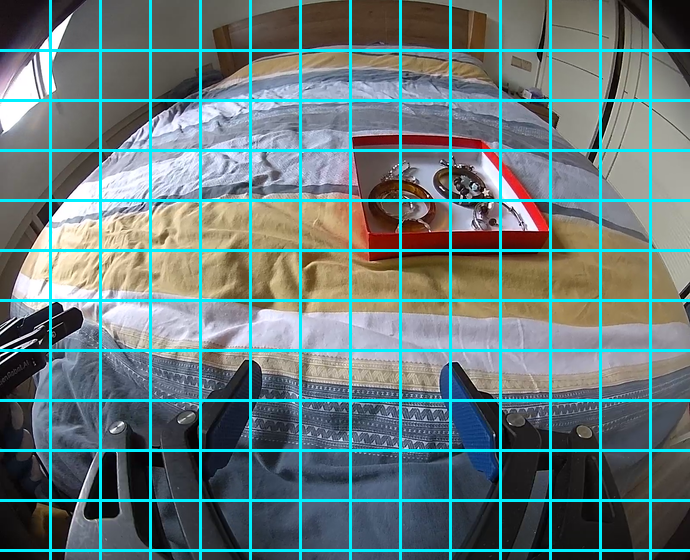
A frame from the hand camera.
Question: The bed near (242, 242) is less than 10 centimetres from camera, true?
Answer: No.

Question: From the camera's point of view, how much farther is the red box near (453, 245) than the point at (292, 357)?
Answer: 4.4 centimetres.

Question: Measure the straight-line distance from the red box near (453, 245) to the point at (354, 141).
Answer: 21.8 centimetres.

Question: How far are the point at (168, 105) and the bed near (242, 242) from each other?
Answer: 207.4 centimetres.

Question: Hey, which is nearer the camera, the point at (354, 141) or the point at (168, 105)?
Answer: The point at (354, 141).

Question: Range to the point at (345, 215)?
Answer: 29.0 centimetres.

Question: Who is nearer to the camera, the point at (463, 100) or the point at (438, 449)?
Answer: The point at (438, 449).

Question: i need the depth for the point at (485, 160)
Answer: 33.2 centimetres.

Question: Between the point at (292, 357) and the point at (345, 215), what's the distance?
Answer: 17.3 centimetres.

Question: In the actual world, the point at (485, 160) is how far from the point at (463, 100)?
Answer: 52.0 centimetres.

